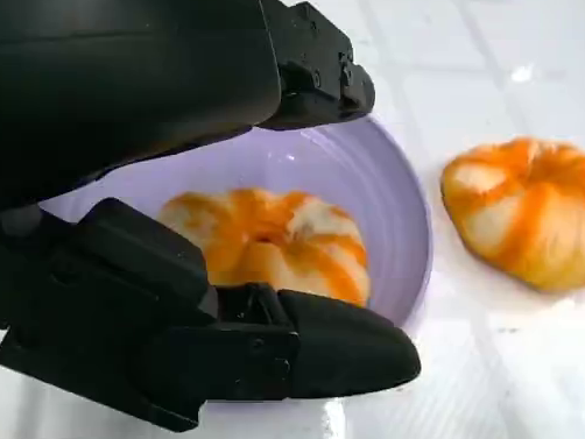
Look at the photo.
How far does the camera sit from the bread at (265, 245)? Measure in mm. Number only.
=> 207
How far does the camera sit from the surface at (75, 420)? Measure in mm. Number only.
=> 190
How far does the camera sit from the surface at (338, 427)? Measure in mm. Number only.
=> 205
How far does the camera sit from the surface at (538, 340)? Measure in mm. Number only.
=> 244
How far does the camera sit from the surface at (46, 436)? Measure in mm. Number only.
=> 185
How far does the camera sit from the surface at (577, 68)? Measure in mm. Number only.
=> 382
